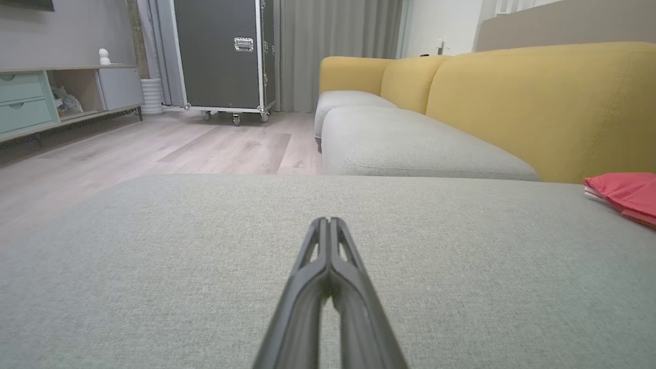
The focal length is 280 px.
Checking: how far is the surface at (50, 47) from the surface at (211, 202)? Approximately 104.3 inches
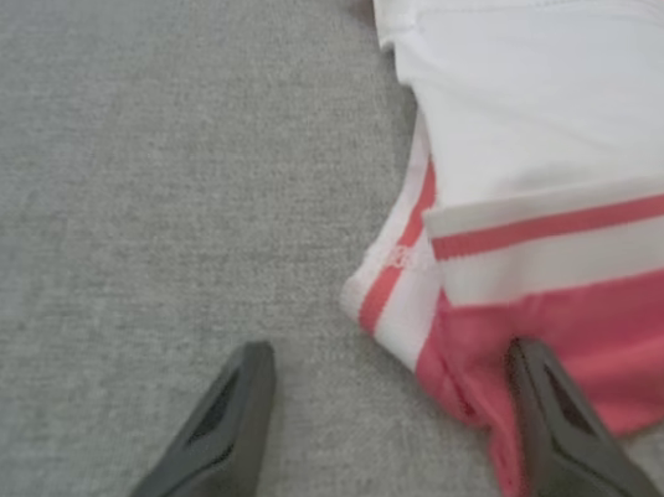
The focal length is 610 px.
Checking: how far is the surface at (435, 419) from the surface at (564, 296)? Approximately 1.2 inches
